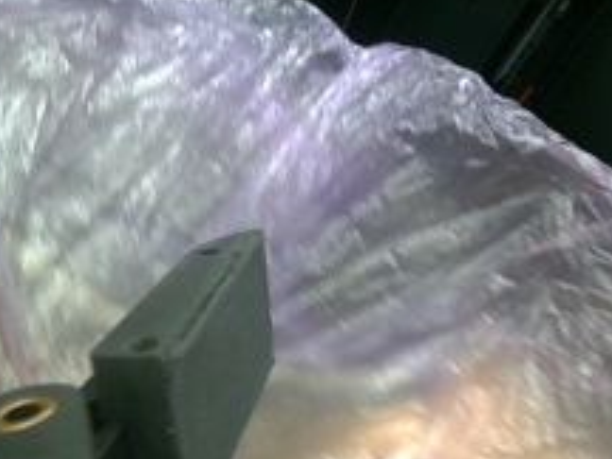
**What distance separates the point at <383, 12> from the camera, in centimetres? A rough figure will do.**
About 165 centimetres.

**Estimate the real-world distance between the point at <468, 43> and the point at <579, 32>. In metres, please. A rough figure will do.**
0.58 metres

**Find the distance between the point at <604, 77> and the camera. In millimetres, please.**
Estimated at 1746 millimetres.

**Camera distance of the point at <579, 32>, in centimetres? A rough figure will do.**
Close to 191 centimetres.

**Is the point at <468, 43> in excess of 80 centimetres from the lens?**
yes

